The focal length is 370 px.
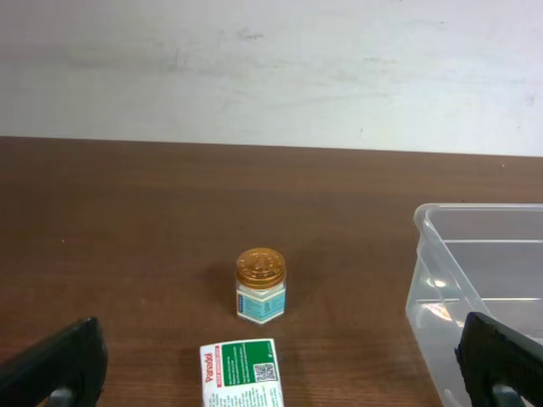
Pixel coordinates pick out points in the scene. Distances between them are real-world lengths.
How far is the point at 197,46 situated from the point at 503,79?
0.48 m

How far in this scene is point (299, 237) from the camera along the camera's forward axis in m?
0.41

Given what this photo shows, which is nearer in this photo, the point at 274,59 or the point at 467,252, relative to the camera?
the point at 467,252

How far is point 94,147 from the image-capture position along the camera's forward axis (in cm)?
59.8

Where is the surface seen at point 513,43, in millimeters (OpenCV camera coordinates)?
(365, -242, 536)

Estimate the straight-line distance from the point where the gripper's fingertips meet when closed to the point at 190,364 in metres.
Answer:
0.20

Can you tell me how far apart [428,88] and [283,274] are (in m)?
0.45

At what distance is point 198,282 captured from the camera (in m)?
0.34

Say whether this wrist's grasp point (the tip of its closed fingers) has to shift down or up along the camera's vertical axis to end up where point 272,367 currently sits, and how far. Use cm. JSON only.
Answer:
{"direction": "down", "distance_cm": 7.2}

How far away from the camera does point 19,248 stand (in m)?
0.38

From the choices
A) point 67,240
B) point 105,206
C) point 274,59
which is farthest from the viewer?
point 274,59

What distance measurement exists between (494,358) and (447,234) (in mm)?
226

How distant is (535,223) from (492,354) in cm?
26.2

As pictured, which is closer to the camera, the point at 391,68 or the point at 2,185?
the point at 2,185

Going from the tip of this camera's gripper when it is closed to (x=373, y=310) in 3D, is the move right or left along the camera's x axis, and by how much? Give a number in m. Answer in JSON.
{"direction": "right", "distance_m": 0.087}

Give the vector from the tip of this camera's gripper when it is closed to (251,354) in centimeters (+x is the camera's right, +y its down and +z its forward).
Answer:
(-1.6, 6.7, 15.1)

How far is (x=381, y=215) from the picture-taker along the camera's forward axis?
0.45 meters

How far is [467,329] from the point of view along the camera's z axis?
0.09m

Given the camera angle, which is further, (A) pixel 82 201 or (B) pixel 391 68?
(B) pixel 391 68

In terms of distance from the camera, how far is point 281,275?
0.28 m

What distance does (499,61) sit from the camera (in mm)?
549

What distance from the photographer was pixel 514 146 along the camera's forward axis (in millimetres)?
618

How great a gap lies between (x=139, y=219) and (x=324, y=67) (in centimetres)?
35.3

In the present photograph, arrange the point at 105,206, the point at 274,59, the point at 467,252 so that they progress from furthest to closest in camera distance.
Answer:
the point at 274,59 > the point at 105,206 > the point at 467,252

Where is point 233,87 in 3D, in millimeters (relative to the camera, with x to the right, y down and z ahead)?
(-59, -183, 583)

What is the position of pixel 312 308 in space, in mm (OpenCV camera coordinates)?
(36, 91, 320)

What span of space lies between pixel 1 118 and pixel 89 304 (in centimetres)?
47.5
